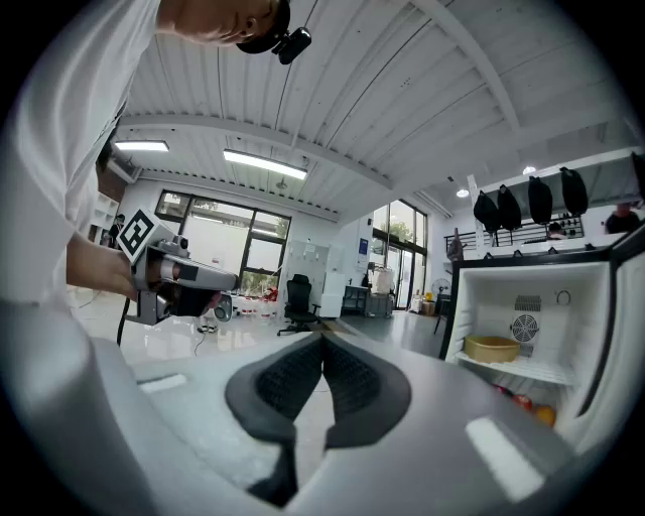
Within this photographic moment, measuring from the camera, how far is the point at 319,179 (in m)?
2.637

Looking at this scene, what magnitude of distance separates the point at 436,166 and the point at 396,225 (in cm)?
347.6

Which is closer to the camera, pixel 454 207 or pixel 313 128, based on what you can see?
pixel 313 128

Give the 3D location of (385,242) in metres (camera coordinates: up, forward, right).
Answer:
(0.445, 4.655, 1.964)

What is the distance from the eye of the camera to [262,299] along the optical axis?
10.048ft

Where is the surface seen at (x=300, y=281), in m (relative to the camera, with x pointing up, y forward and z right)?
(-0.504, 2.966, -0.458)

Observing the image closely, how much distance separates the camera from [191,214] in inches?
113.27

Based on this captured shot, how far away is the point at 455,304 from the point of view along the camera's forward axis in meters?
0.326

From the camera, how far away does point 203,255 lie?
293.1 cm

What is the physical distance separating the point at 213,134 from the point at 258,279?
9.683ft

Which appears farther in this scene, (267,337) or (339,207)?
(339,207)

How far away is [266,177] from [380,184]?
2177 mm

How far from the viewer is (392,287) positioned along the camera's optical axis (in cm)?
427.6

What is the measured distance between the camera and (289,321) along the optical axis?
2994 mm

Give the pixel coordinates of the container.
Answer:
(490, 349)

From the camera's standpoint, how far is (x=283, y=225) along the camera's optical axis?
3.674 metres

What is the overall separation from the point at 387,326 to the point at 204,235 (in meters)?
4.659

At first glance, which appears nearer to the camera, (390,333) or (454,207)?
(390,333)
